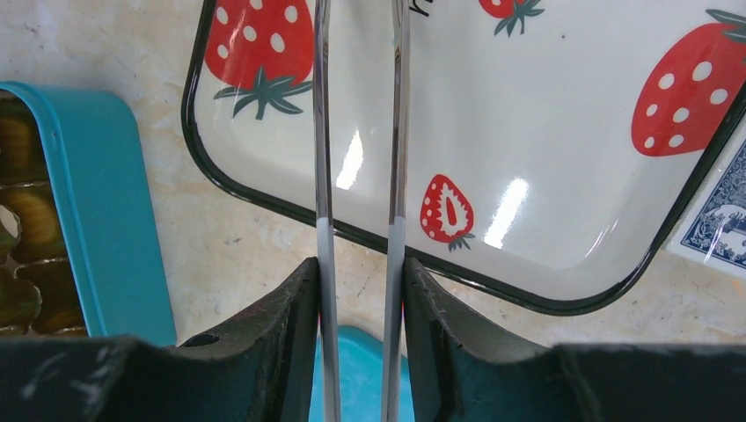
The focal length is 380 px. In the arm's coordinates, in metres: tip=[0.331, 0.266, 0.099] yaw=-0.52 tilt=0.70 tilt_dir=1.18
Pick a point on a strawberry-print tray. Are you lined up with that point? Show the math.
Strawberry-print tray: at (579, 96)
Spot straight below the gripper: (379, 226)
Offset right in the picture ≈ 0.105 m
Offset up in the picture ≈ 0.073 m
Picture right, in the arm's axes = (cos(yaw), sin(yaw)) = (cos(-0.52), sin(-0.52)) = (0.868, -0.497)
Picture up, in the arm's axes = (-sin(yaw), cos(yaw)) = (0.497, 0.868)
Move = offset right * picture right + offset up * picture up = 0.105 * (0.868, -0.497) + 0.073 * (0.497, 0.868) = (0.127, 0.011) m
New position = tip + move = (0.331, 0.266) + (0.127, 0.011) = (0.458, 0.277) m
Length of the move = sqrt(0.127^2 + 0.011^2) = 0.127 m
Lined up (within 0.02 m)? 0.127 >= 0.02, so no
